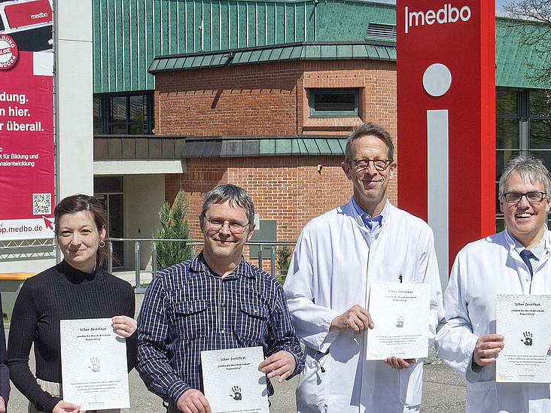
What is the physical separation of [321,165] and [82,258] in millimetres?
21903

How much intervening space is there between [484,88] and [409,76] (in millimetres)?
952

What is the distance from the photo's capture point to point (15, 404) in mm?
8927

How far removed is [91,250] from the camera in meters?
4.22

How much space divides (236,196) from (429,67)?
609 cm

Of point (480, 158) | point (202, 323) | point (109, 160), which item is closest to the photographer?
point (202, 323)

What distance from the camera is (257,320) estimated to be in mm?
4060

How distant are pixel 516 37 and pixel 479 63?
22350 mm

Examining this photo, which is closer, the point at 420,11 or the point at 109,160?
the point at 420,11

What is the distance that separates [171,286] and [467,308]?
142 centimetres

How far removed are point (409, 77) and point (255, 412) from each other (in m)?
6.54

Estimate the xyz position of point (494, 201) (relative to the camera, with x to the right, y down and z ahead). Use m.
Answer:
(2.34, -0.06, 9.24)

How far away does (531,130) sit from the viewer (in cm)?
3255

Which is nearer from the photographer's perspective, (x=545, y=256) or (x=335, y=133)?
(x=545, y=256)

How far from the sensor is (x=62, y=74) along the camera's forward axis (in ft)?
59.3

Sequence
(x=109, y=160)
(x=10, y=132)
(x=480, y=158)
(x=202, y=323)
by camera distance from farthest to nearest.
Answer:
1. (x=109, y=160)
2. (x=10, y=132)
3. (x=480, y=158)
4. (x=202, y=323)

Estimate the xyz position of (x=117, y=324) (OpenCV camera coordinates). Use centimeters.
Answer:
(-73, 55, 405)

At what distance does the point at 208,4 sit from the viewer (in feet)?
98.9

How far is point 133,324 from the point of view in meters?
4.09

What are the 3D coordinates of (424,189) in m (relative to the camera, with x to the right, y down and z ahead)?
(1.65, -0.19, 9.56)

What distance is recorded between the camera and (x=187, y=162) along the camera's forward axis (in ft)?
89.9

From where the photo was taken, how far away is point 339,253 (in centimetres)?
445

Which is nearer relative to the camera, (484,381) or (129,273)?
(484,381)
